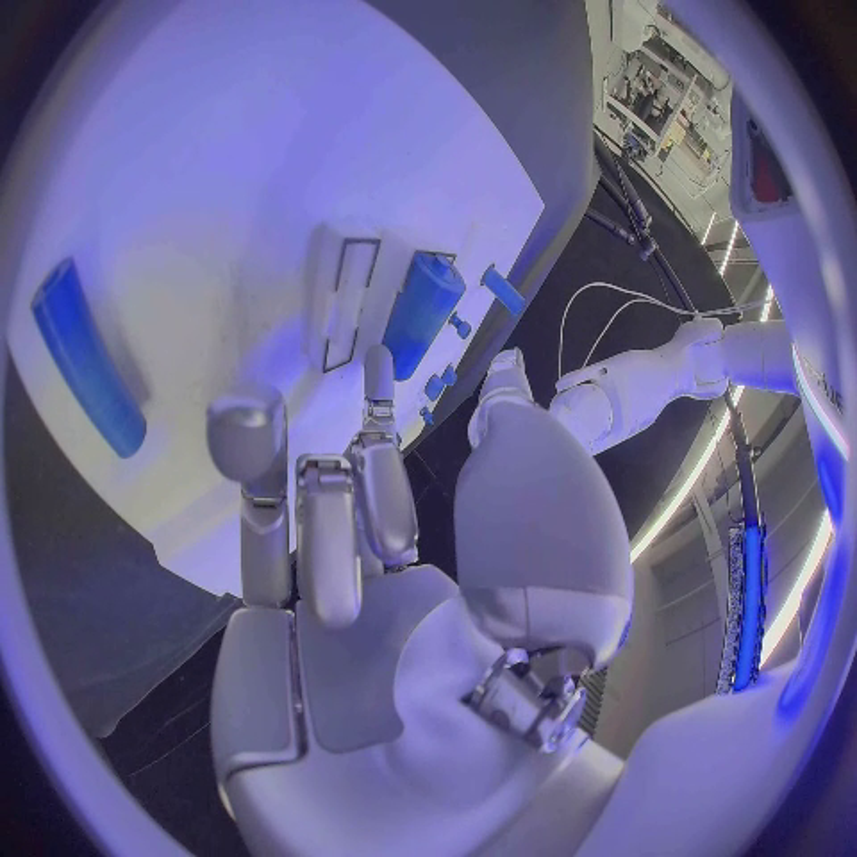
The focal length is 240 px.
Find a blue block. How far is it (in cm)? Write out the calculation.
Location: (422, 313)
Opposite edges: (395, 305), (444, 326)
Apparent size = √((444 - 395)² + (326 - 305)²) = 53 px
True size ≈ 2.7 cm
Depth = focal length × true size / apparent size = 240 × 2.7 / 53 = 12.2 cm
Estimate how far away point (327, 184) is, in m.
0.06
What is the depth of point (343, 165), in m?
0.06
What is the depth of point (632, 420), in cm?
28.5
